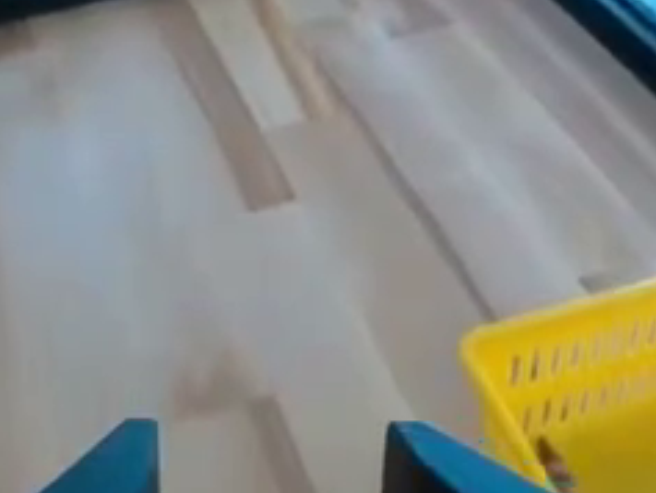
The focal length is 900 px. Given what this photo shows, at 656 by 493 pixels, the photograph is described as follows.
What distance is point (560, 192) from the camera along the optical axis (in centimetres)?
41.0

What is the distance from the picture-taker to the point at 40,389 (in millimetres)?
330

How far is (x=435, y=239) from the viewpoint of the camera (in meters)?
0.388

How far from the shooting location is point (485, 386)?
266mm

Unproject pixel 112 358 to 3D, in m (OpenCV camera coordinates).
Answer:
(-0.084, 0.043, 0.341)

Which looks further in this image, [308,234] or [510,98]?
[510,98]

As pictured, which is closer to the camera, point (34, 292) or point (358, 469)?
point (358, 469)

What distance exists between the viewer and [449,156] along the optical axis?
0.427 meters

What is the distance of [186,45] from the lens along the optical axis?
19.37 inches

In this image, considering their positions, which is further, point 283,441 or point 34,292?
point 34,292

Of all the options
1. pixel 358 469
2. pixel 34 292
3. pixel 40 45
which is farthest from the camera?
pixel 40 45

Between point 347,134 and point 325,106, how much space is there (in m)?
0.023

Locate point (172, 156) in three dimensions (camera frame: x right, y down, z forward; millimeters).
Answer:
(-74, -42, 427)

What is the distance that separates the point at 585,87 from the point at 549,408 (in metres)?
0.210

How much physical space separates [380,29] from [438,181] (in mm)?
126

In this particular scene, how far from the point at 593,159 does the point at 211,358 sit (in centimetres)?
19.9

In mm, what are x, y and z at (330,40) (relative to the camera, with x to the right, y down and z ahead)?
(0, -109, 494)

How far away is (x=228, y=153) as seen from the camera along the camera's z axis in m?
0.429

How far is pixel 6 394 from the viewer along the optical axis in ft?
1.077

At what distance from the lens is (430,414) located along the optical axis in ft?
1.071

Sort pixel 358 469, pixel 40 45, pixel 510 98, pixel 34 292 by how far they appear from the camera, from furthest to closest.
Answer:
pixel 40 45
pixel 510 98
pixel 34 292
pixel 358 469

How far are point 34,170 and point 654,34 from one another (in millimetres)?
306

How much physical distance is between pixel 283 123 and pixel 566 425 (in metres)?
0.205
